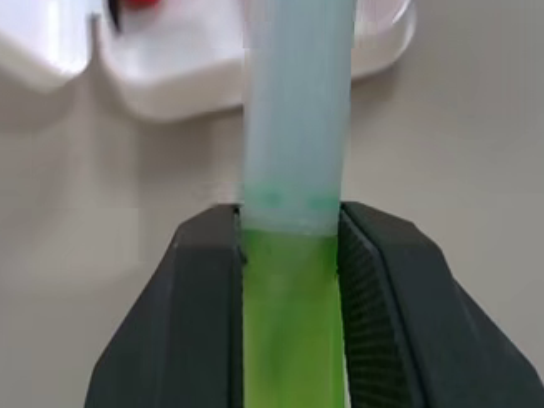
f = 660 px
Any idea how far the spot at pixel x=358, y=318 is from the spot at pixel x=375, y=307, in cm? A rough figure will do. 1 centimetre
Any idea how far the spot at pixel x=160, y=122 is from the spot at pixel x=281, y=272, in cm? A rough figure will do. 10 centimetres
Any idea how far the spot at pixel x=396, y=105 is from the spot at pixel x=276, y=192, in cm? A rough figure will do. 9 centimetres
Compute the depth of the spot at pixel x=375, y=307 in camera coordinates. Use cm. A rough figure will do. 7 centimetres
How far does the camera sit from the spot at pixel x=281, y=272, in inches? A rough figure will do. 4 inches
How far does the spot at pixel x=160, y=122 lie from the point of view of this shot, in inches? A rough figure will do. 7 inches
